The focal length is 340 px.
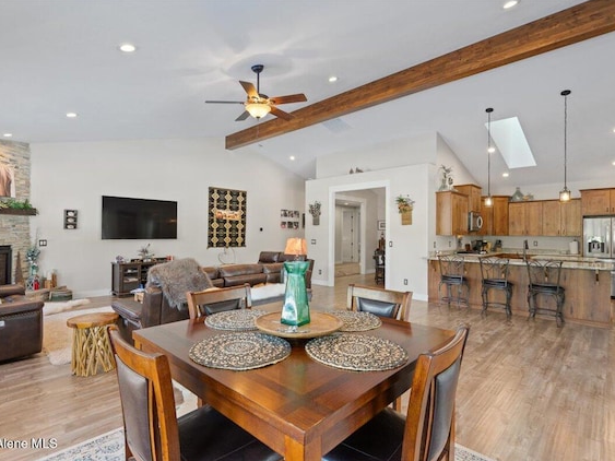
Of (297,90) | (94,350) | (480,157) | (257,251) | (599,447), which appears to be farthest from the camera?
(257,251)

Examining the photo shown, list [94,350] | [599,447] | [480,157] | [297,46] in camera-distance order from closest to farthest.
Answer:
[599,447]
[94,350]
[297,46]
[480,157]

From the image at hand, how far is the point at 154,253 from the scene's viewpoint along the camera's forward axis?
7.43 meters

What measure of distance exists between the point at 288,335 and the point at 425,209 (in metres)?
5.80

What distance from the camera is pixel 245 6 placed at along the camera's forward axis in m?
2.77

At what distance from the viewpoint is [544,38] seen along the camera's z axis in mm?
3598

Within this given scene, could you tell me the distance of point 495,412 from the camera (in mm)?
2552

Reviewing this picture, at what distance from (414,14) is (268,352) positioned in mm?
3332

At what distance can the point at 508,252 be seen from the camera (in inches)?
336

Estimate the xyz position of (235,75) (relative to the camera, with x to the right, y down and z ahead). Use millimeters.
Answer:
(-907, -1929, 4188)

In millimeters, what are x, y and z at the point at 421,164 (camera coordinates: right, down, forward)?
(2240, -1310, 6810)

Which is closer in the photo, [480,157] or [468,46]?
[468,46]

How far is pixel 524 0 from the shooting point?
10.7 feet

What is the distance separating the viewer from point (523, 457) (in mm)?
2059

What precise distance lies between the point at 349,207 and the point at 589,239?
684cm

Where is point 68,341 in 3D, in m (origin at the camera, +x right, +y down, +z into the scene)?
(-2.82, 1.31, 3.86)

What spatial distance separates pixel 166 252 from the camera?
7657 mm

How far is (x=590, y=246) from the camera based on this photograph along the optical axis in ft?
23.6

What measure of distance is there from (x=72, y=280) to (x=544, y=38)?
26.2ft

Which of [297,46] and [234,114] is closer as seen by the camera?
[297,46]

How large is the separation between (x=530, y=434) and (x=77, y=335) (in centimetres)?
362

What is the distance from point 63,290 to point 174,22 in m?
5.31

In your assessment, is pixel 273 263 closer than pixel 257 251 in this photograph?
Yes
